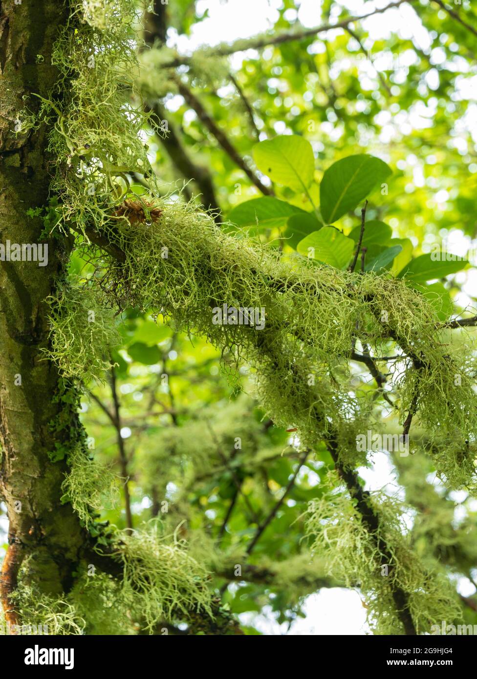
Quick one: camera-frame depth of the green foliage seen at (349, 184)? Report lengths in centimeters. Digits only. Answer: 73.3
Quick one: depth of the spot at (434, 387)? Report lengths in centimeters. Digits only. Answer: 62.5
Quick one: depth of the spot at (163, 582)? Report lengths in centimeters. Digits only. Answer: 73.5
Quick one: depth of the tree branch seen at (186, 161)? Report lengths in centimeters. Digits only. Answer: 130.3
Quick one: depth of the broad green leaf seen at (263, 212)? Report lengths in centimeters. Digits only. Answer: 74.8
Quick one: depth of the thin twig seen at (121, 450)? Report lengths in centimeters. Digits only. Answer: 106.6
